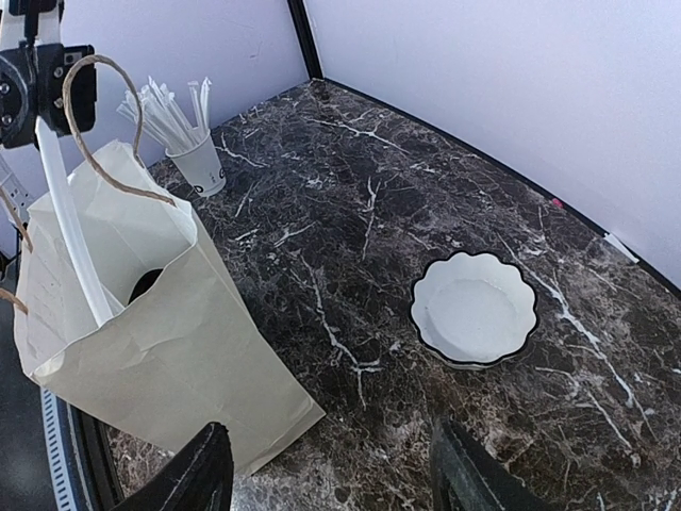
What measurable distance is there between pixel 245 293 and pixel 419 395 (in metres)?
0.265

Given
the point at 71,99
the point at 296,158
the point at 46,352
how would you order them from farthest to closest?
the point at 296,158, the point at 71,99, the point at 46,352

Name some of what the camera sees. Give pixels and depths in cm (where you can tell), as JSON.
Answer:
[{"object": "white straw", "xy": [70, 214], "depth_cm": 16.0}, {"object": "coffee cup", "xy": [144, 285]}]

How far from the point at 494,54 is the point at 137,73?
0.747 metres

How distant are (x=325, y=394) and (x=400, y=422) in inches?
3.40

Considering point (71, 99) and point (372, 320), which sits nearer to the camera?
point (71, 99)

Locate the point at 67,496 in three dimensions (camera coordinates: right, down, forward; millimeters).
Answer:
(-351, 320, 323)

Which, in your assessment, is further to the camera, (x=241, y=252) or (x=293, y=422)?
(x=241, y=252)

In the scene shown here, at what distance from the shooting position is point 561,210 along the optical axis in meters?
0.455

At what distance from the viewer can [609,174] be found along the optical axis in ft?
1.264

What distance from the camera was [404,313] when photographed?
1.364 feet

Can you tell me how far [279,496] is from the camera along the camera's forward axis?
31.0 cm

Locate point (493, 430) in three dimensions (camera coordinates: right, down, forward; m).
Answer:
(0.161, 0.172, 0.309)

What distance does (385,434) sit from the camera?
33.3 cm

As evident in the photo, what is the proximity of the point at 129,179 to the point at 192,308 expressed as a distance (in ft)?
0.572

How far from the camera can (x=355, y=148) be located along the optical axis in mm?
642

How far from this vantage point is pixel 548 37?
13.83 inches

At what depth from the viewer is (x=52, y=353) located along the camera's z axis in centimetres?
16.8
